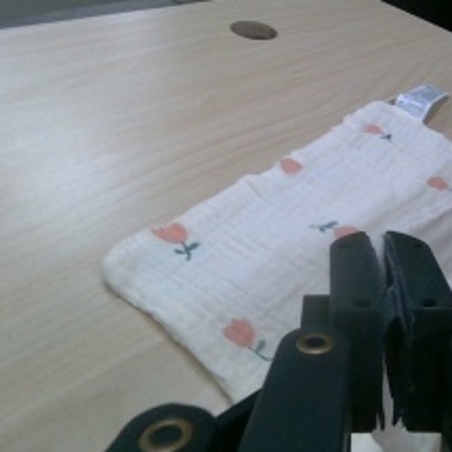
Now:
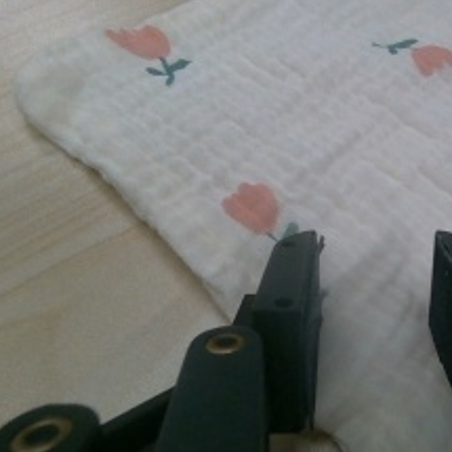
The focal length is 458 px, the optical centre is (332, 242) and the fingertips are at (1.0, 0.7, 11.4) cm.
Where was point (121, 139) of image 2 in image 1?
[163, 295]
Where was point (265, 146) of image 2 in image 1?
[246, 296]
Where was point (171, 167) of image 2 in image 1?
[192, 310]
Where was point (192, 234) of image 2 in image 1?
[206, 348]
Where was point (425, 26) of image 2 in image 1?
[343, 212]
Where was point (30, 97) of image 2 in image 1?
[113, 273]
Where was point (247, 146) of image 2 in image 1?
[235, 296]
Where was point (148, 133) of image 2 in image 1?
[178, 291]
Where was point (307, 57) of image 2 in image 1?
[270, 237]
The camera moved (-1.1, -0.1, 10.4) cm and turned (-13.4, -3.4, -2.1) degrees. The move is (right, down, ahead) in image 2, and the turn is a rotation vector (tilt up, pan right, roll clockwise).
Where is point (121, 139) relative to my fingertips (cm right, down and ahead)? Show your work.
Same point in image 1: (163, 295)
Lens distortion: small
Corrected for the turn = (163, 295) rotated by (13.4, 3.4, 2.1) degrees = (193, 182)
Disparity in x = 193 - 121 = 72 px
Pixels from centre = 193 - 332 = -139 px
Depth = (focal length * move right - pixels from centre * move ahead) / disparity = (458 * (-1.1) - (-139) * 10.4) / 72 = (-503.8 - (-1445.6)) / 72 = 941.8 / 72 = 13.1 cm
Right of the camera = (x - centre x) * depth / focal length = (121 - 332) * 13.1 / 458 = -6.0 cm
Down from the camera = (y - centre y) * depth / focal length = (139 - 242) * 13.1 / 458 = -2.9 cm
From the fingertips = (right, down, depth) - fingertips = (-6.0, -2.9, 13.1) - (1.0, 0.7, 11.4) = (-7.0, -3.6, 1.7) cm
Would closing now pinch that exact spot? no
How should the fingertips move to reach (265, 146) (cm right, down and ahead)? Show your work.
Same point in image 1: (246, 296)
Lens distortion: small
Corrected for the turn = (246, 296) rotated by (13.4, 3.4, 2.1) degrees = (274, 186)
Disparity in y = 186 - 146 = 40 px
Pixels from centre = 186 - 242 = -56 px
Depth = (focal length * move down - pixels from centre * move ahead) / disparity = (458 * (-0.1) - (-56) * 10.4) / 40 = (-45.8 - (-582.4)) / 40 = 536.6 / 40 = 13.4 cm
Right of the camera = (x - centre x) * depth / focal length = (265 - 332) * 13.4 / 458 = -2.0 cm
Down from the camera = (y - centre y) * depth / focal length = (146 - 242) * 13.4 / 458 = -2.8 cm
From the fingertips = (right, down, depth) - fingertips = (-2.0, -2.8, 13.4) - (1.0, 0.7, 11.4) = (-3.0, -3.5, 2.0) cm
Would closing now pinch that exact spot? no
